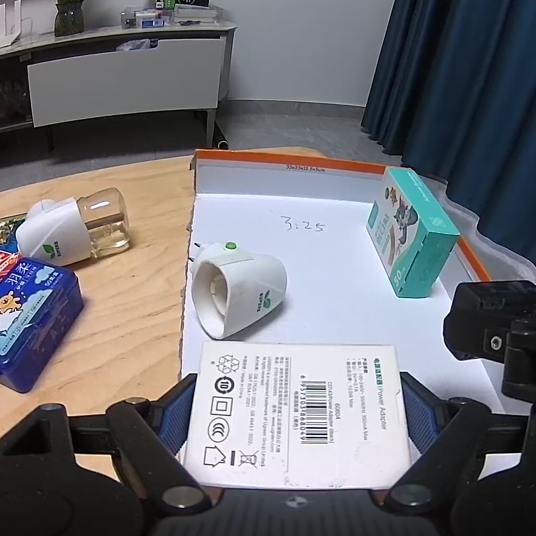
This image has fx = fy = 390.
At which pixel can you see a flat white adapter box, and how far away, in cm? -> (298, 413), 11.5 cm
The teal carton is how far from the camera? -> About 28.0 cm.
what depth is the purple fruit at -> I can't find the purple fruit in this picture.
